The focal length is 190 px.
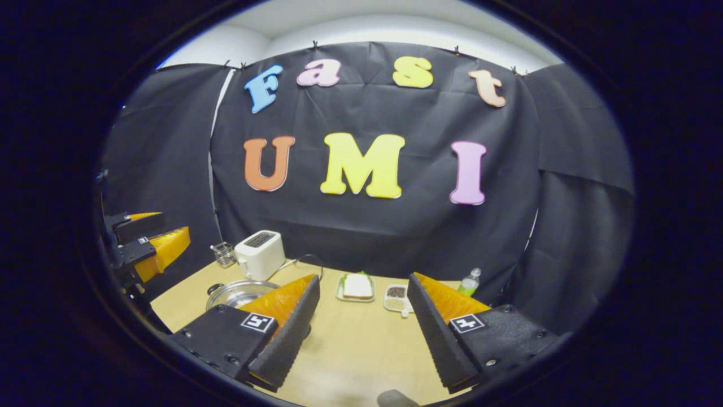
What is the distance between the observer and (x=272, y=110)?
2.197 ft

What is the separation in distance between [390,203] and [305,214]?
0.380 meters

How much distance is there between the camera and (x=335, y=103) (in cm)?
68.3

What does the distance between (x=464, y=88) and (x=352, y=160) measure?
2.214 ft

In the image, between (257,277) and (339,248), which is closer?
(257,277)

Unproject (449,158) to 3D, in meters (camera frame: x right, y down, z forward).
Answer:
(0.359, -0.233, 0.673)

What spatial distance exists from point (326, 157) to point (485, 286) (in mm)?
1171

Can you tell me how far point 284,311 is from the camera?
0.279ft

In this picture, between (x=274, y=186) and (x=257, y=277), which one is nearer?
(x=257, y=277)

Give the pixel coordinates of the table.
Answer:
[362,345]

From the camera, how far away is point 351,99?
672mm

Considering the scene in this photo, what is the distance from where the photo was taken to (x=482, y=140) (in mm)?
619

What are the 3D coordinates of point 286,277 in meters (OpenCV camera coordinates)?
(-0.315, 0.326, 0.653)

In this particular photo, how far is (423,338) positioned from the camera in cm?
38.8

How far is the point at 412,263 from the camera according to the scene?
815 millimetres

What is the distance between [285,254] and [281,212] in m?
0.258

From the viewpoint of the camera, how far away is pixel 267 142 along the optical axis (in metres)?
0.714

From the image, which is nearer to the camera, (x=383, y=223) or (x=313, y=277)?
(x=313, y=277)
